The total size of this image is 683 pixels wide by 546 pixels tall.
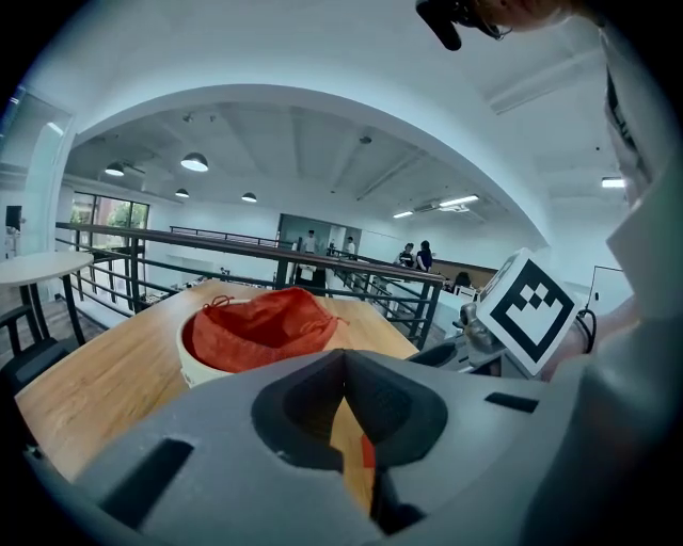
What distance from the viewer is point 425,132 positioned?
992 mm

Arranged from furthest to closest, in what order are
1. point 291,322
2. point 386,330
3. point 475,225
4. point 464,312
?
point 475,225
point 386,330
point 291,322
point 464,312

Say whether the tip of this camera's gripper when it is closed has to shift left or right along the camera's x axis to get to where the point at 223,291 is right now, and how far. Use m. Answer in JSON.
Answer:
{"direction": "left", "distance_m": 0.599}

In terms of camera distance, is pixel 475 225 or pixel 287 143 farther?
pixel 475 225

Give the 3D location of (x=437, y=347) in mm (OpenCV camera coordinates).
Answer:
(118, 95, 170)

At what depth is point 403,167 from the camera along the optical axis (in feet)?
11.606

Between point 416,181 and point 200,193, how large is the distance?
7994 millimetres

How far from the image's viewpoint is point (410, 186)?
4.378 meters

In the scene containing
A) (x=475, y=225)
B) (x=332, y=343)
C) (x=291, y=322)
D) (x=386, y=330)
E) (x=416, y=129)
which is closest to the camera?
(x=291, y=322)

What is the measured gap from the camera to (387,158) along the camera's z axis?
11.334ft

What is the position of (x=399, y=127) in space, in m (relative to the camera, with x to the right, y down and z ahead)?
(0.482, -1.167, 1.015)

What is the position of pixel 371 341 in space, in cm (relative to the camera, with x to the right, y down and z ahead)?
(11.7, 26.7, 56.5)

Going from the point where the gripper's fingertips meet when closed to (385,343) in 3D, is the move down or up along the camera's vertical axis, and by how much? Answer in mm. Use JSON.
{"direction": "down", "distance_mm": 225}

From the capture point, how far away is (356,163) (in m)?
4.041

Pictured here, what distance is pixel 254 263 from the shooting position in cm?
638.4

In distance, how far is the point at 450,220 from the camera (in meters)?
5.131

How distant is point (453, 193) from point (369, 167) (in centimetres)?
255.5

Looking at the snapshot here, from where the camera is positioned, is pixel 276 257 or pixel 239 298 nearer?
pixel 239 298

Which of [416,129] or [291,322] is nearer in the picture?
[291,322]

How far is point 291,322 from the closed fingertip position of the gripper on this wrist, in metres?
0.154

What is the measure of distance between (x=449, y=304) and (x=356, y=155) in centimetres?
403.5

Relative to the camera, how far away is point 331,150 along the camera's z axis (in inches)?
142.76

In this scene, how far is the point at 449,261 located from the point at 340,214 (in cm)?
450.0

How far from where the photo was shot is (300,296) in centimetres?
24.1

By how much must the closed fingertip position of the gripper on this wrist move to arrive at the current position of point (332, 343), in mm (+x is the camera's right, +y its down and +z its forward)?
(-35, 195, 402)

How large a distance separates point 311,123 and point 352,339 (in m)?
3.997

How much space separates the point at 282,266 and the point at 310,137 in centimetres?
379.6
